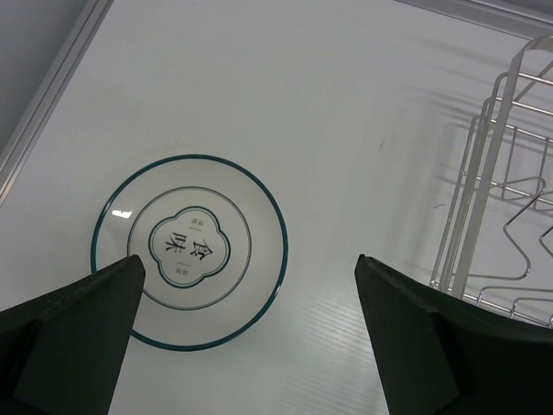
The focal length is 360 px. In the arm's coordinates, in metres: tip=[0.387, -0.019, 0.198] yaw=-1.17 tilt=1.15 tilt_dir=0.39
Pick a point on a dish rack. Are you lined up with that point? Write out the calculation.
Dish rack: at (493, 263)
Going straight down, the gripper lands at: (252, 297)
Error right in the picture ≈ 0.230 m
Error up in the picture ≈ 0.028 m
Picture right, in the arm's axes = (cos(yaw), sin(yaw)) = (cos(-1.17), sin(-1.17)) = (0.390, -0.921)
Picture up, in the arm's axes = (-sin(yaw), cos(yaw)) = (0.921, 0.390)
Move = error right · picture right + error up · picture up = 0.230 · (0.390, -0.921) + 0.028 · (0.921, 0.390) = (0.115, -0.201) m
Target = tip + move = (0.387, -0.019) + (0.115, -0.201) = (0.502, -0.220) m
Length of the move = √(0.115² + (-0.201)²) = 0.232 m
Lined up (within 0.02 m)? 0.232 ≥ 0.02, so no
